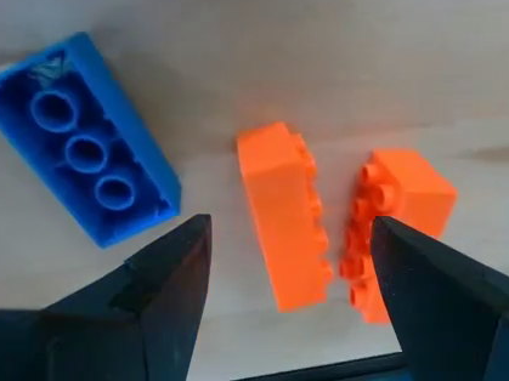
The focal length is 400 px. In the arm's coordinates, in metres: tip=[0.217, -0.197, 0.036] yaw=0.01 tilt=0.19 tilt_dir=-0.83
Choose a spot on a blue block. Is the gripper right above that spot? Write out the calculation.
Blue block: at (74, 136)
Where the gripper would land: (284, 193)
Gap right in the picture ≈ -0.065 m
Gap up in the picture ≈ 0.020 m
Picture right, in the arm's axes = (cos(yaw), sin(yaw)) = (cos(0.01), sin(0.01)) = (1.000, 0.010)
Picture up, in the arm's axes = (-sin(yaw), cos(yaw)) = (-0.010, 1.000)
Move = gap right * picture right + gap up * picture up = -0.065 * (1.000, 0.010) + 0.020 * (-0.010, 1.000) = (-0.065, 0.019) m
Goal = tip + move = (0.217, -0.197) + (-0.065, 0.019) = (0.152, -0.178) m
Length of the move = sqrt((-0.065)^2 + 0.019^2) = 0.068 m
Lined up (within 0.02 m)? 0.068 >= 0.02, so no
